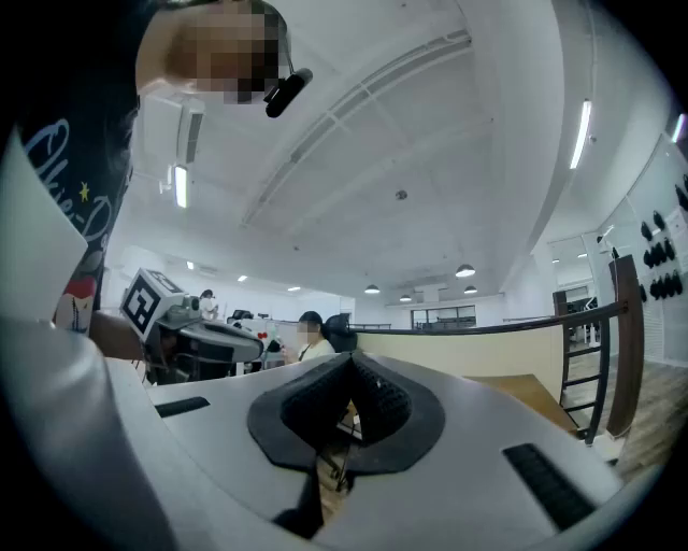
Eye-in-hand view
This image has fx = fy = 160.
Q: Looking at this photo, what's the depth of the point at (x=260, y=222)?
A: 388.3 cm
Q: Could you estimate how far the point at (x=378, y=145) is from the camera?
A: 216.3 cm
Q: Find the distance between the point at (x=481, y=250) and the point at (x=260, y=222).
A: 640.4 cm
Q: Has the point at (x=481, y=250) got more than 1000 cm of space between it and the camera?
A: No
